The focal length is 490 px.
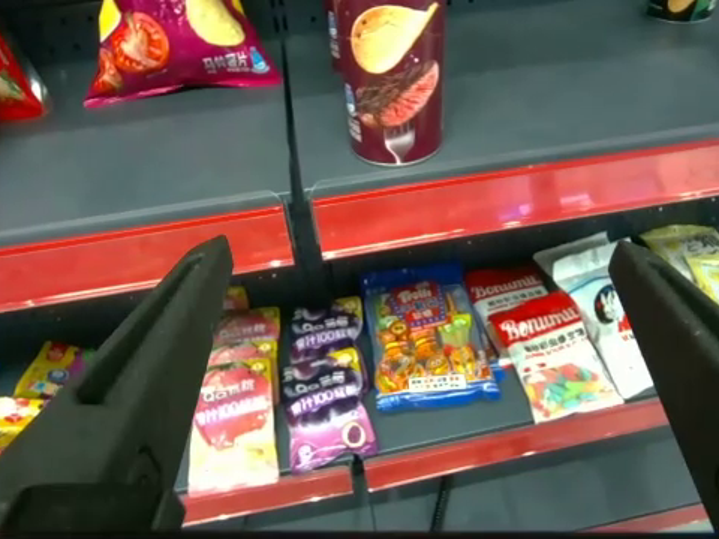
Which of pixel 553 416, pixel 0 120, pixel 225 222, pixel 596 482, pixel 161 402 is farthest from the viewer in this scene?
pixel 596 482

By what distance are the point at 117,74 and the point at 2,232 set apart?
0.182 meters

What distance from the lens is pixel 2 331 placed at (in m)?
0.748

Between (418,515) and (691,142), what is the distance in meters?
0.831

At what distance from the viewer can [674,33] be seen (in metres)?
0.444

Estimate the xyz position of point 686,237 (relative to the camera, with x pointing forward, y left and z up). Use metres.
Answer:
(0.792, -0.562, 0.055)

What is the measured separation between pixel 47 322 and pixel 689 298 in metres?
0.847

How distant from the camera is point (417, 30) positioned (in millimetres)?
269

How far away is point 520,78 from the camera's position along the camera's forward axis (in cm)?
40.0

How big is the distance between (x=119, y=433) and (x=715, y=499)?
10.1 cm

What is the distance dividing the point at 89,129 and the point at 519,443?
593mm

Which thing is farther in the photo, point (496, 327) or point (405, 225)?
point (496, 327)

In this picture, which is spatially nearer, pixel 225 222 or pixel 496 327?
pixel 225 222

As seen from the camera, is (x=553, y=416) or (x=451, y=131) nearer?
(x=451, y=131)

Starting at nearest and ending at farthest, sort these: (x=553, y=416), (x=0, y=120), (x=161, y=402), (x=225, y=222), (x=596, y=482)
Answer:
(x=161, y=402) < (x=225, y=222) < (x=0, y=120) < (x=553, y=416) < (x=596, y=482)

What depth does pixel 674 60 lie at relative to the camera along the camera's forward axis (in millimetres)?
401

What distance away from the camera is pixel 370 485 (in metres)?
0.614

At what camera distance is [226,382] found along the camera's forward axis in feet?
2.149

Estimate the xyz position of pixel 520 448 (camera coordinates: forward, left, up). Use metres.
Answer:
(0.627, -0.217, -0.239)

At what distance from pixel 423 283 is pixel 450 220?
42.9 centimetres

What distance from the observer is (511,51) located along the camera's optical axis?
44.5 centimetres

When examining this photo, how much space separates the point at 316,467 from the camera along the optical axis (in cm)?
59.4

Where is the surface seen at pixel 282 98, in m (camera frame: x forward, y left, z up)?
(0.420, 0.064, 0.145)
